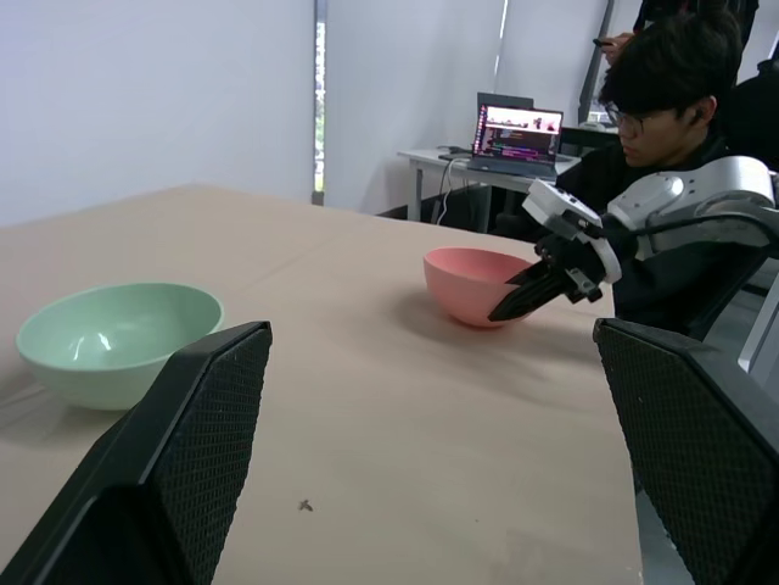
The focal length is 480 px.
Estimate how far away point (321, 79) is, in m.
1.196
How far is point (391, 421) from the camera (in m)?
0.331
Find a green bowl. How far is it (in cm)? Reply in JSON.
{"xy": [99, 346], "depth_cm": 36.4}
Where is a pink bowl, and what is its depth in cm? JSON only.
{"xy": [466, 279], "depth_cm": 43.0}
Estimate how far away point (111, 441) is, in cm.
6.1
